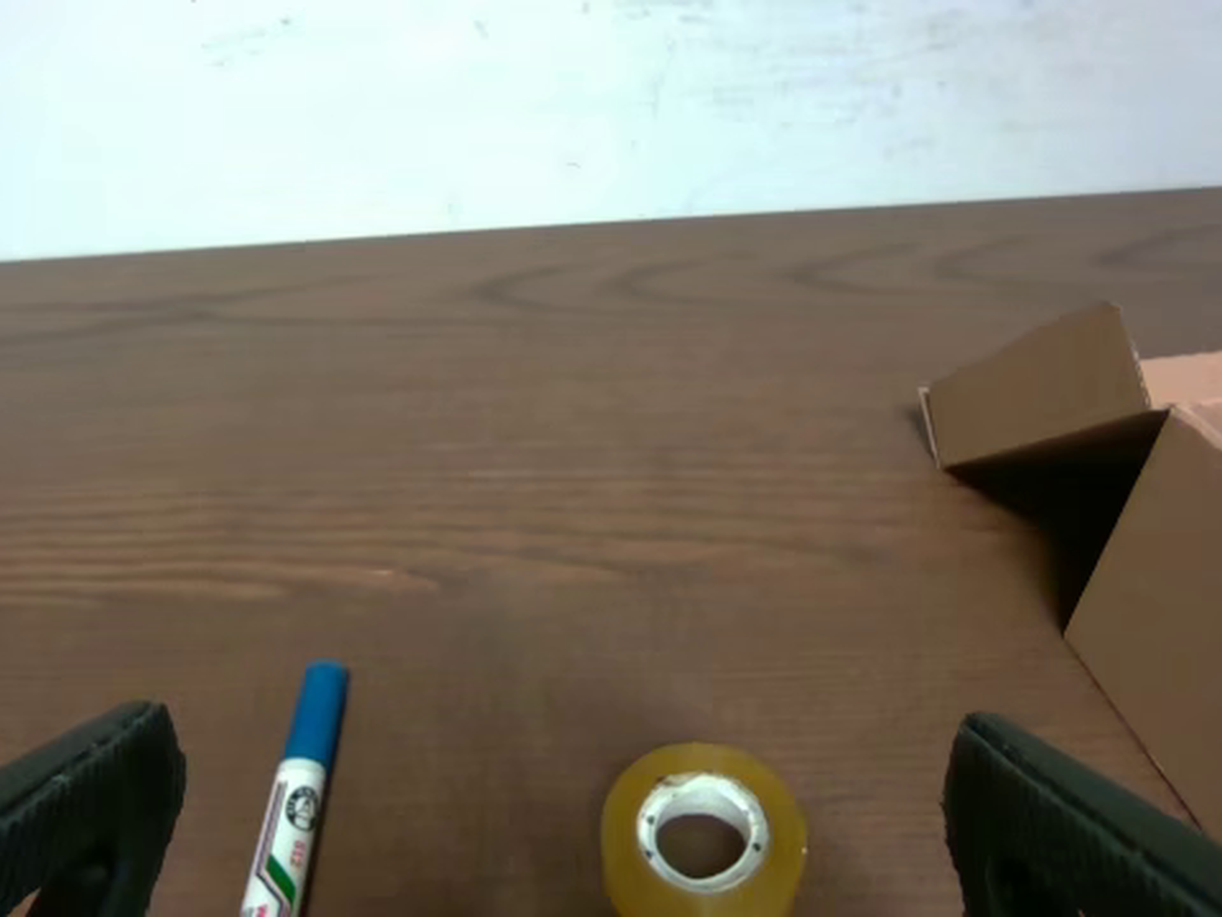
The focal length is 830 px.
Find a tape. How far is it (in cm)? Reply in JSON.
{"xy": [693, 780], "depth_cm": 23.8}
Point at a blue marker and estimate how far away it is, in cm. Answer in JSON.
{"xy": [314, 711], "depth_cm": 27.0}
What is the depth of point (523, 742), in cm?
27.3
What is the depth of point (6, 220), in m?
0.593
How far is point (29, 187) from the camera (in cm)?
57.9
